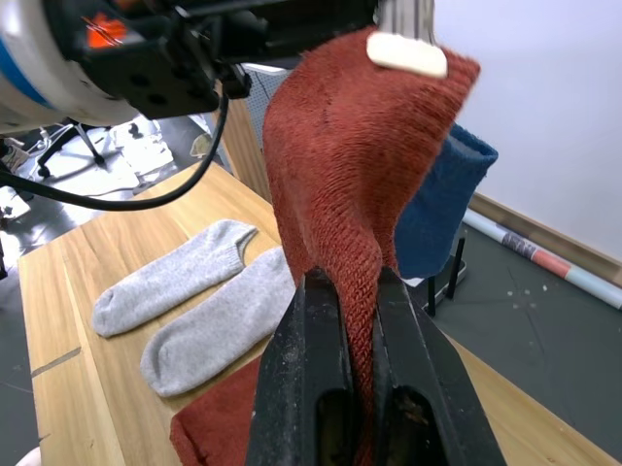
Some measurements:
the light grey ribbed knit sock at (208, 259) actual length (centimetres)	20
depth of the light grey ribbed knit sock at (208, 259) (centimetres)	42
